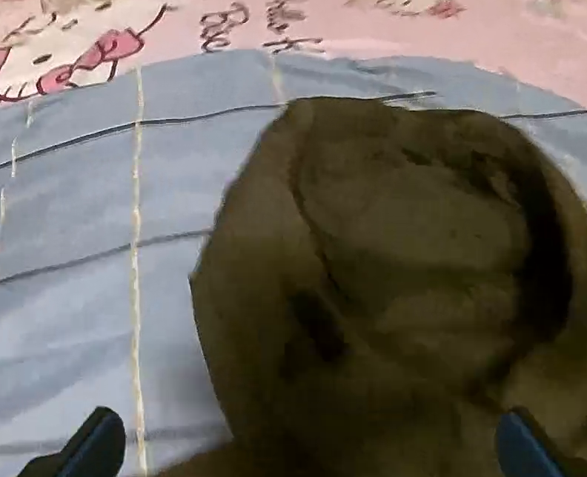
Query: Say whether the big brown hooded coat located at (382, 328) is located less than 22 centimetres from the camera that shot this.
Result: no
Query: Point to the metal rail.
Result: not in the image
Query: What is the depth value of pixel (500, 385)? Give it in cm.
Result: 24.4 centimetres
Query: Locate a blue checked sheet and estimate the distance from the camera (cm).
Result: (11, 269), 38.2 centimetres
Query: How far is the bed located at (567, 31) from pixel (55, 323)? Give it in cm.
Result: 86.2 centimetres
Query: So how far away from us is pixel (221, 105) in this picture? Give it in cm.
Result: 48.5 centimetres
